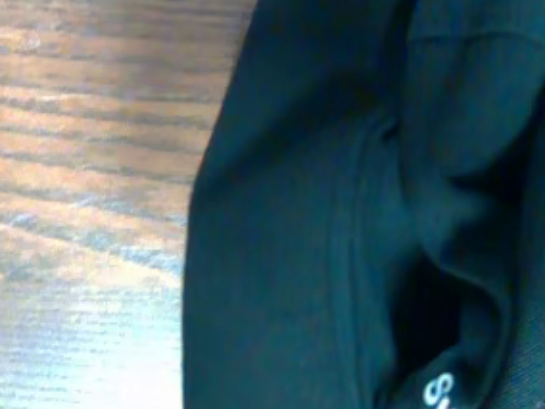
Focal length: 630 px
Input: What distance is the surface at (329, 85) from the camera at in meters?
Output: 0.226 m
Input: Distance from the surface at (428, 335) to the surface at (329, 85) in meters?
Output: 0.093 m
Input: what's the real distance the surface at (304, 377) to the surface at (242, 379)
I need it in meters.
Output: 0.021 m
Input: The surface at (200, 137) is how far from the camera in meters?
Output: 0.232 m
